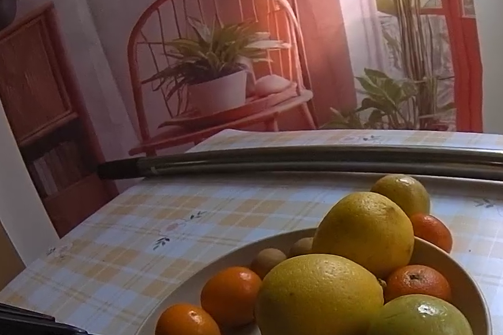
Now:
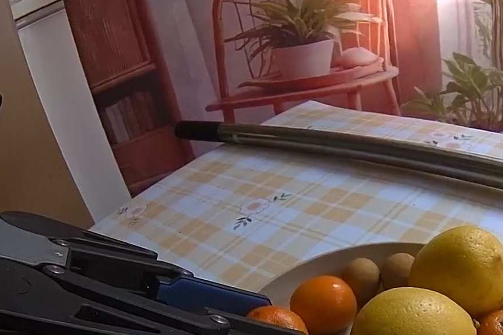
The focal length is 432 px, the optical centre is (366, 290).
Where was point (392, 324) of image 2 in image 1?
[287, 284]
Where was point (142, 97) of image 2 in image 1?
[67, 147]
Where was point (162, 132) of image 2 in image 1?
[89, 179]
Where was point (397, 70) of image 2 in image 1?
[311, 93]
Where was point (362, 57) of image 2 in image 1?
[276, 84]
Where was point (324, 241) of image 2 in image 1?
[238, 246]
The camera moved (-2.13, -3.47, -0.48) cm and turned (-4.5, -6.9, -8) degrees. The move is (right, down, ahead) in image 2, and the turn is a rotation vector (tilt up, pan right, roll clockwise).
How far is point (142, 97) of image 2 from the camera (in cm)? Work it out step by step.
Same point in image 1: (67, 147)
Lens distortion: too large to triangulate
Depth by eye ~ 84.8 cm
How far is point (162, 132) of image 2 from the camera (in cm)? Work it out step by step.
Same point in image 1: (89, 179)
Lens distortion: too large to triangulate
Depth by eye ~ 91.7 cm
